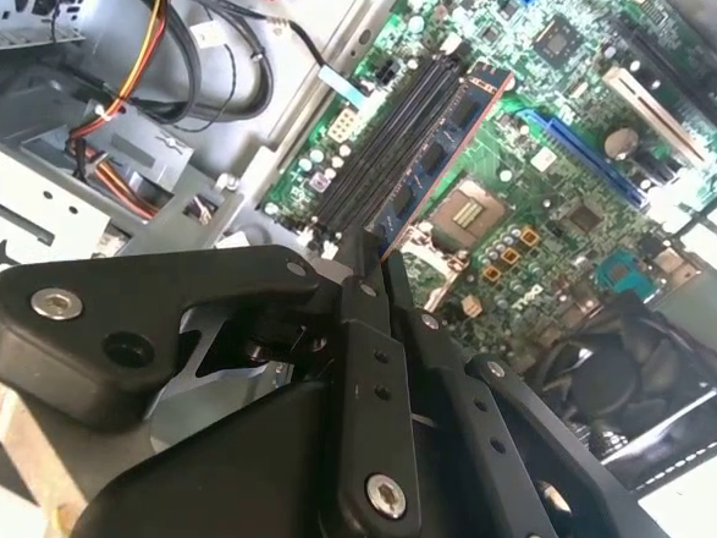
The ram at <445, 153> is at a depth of 14.6 cm.
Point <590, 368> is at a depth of 29.5 cm.
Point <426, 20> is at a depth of 27.7 cm.
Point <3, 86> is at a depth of 22.6 cm.
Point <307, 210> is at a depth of 33.7 cm.
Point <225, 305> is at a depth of 9.1 cm.
